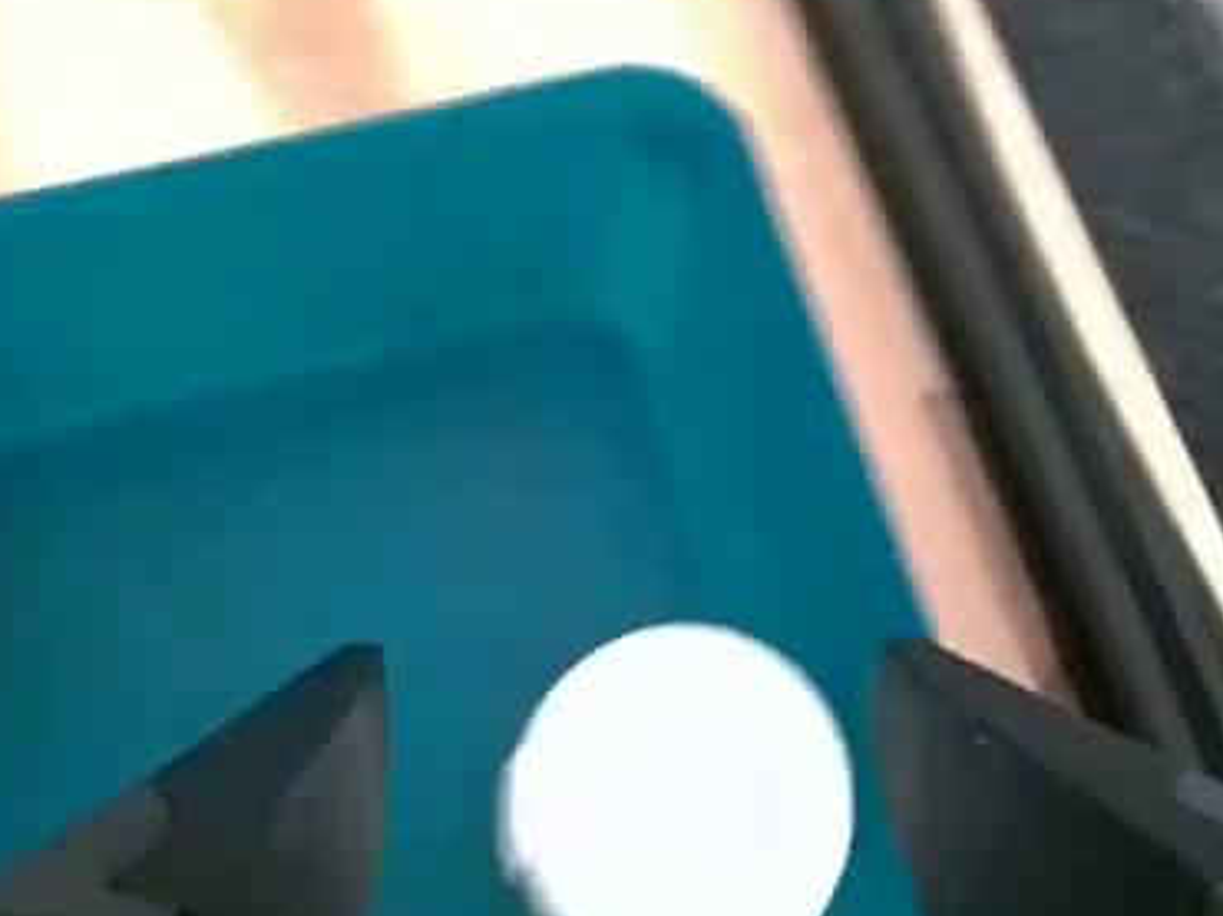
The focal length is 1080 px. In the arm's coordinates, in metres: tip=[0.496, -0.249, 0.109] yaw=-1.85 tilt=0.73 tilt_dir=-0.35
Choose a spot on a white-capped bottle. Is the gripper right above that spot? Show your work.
White-capped bottle: pixel (679, 805)
Where the gripper would land: (550, 740)
Offset right in the image: about 0.016 m
Offset up in the image: about -0.009 m
Image right, in the arm's axes = (cos(yaw), sin(yaw)) = (cos(-1.85), sin(-1.85)) = (-0.276, -0.961)
Image up, in the arm's axes = (-sin(yaw), cos(yaw)) = (0.961, -0.276)
Move = offset right * image right + offset up * image up = 0.016 * (-0.276, -0.961) + (-0.009) * (0.961, -0.276) = (-0.013, -0.013) m
Goal = tip + move = (0.496, -0.249) + (-0.013, -0.013) = (0.483, -0.262) m
Length of the move = sqrt((-0.013)^2 + (-0.013)^2) = 0.018 m
Lined up (within 0.02 m)? 0.018 < 0.02, so yes
